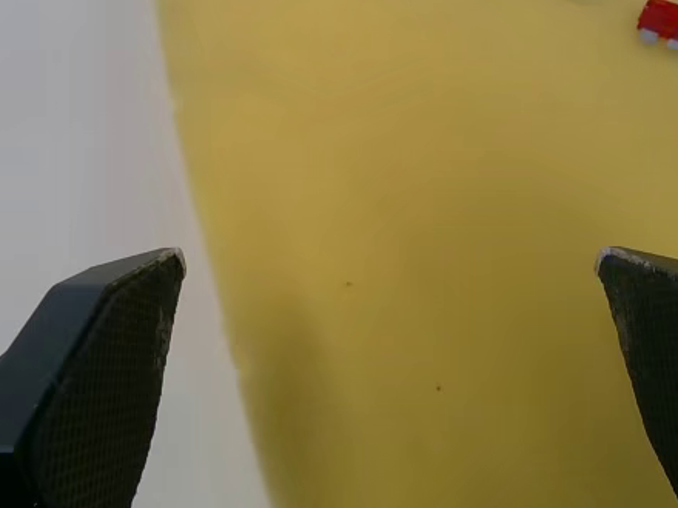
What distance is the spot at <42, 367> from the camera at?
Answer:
The depth is 6.2 centimeters.
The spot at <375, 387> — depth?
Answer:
It's about 13.0 centimeters away.
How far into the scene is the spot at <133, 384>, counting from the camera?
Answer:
7.7 centimeters.
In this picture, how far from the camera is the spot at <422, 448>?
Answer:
12.0 centimeters from the camera.
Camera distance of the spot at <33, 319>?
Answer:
Close to 6.8 centimeters.
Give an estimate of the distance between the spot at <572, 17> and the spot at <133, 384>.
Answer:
It comes to 18.4 centimeters.
